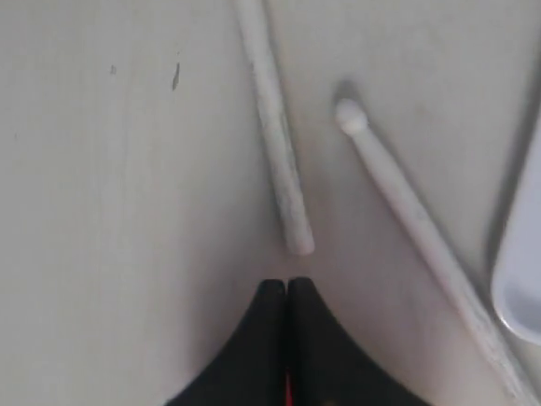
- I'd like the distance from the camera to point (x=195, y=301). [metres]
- around 0.257 m
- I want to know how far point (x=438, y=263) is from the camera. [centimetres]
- around 24.7 cm
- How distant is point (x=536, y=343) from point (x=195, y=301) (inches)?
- around 7.2 in
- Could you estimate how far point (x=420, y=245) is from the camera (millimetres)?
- around 247 mm
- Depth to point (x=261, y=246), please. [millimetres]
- around 251 mm
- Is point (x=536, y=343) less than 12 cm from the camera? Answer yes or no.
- no
